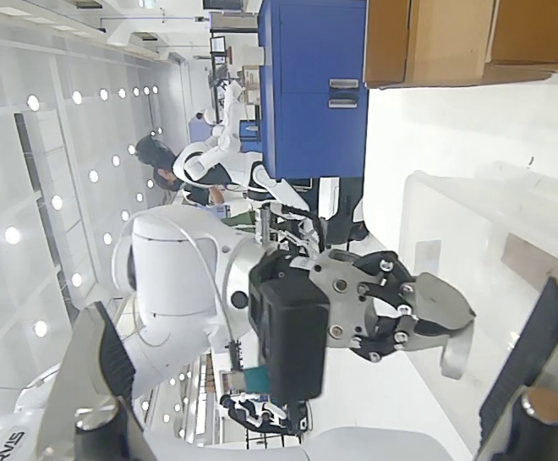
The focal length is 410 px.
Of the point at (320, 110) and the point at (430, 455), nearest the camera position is the point at (430, 455).
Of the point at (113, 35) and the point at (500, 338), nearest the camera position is the point at (500, 338).
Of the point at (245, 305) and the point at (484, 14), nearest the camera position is the point at (245, 305).
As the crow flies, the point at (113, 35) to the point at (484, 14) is 8.143 meters.
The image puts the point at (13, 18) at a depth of 5.607 meters.
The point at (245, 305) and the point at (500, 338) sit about 0.286 meters from each other.
